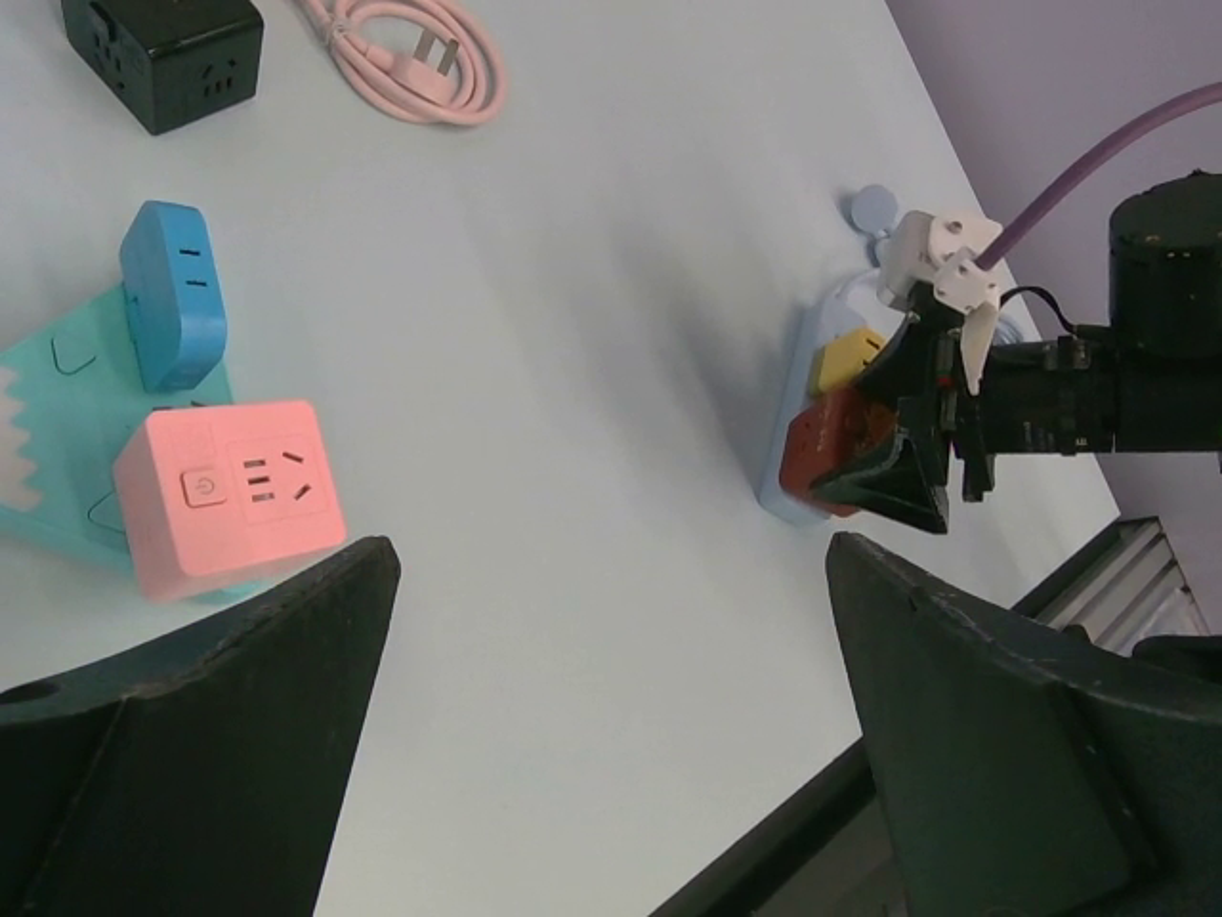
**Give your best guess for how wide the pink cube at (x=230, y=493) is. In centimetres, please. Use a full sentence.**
The span of the pink cube at (x=230, y=493) from edge to edge is 7.4 cm.

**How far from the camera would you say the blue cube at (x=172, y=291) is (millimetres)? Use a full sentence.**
In this image, the depth of the blue cube at (x=172, y=291) is roughly 270 mm.

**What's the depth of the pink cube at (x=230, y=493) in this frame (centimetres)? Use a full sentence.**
Seen from the camera, the pink cube at (x=230, y=493) lies at a depth of 26.0 cm.

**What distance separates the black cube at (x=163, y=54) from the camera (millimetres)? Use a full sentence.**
Along the camera's viewing axis, the black cube at (x=163, y=54) is 327 mm out.

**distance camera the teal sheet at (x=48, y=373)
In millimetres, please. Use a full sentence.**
In this image, the depth of the teal sheet at (x=48, y=373) is roughly 282 mm.

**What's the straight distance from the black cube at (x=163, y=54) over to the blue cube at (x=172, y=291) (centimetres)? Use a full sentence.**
The segment joining the black cube at (x=163, y=54) and the blue cube at (x=172, y=291) has a length of 13.7 cm.

